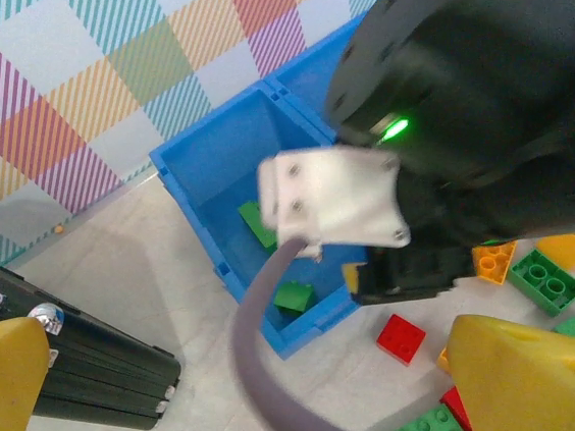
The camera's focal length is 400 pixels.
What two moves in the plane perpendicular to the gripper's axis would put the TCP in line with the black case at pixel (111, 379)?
Left 10 cm, then down 19 cm.
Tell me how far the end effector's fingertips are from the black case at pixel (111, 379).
About 25 cm.
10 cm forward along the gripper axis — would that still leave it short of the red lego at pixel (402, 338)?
Yes.
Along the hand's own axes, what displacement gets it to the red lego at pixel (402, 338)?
Right 14 cm, then down 20 cm, then forward 19 cm.
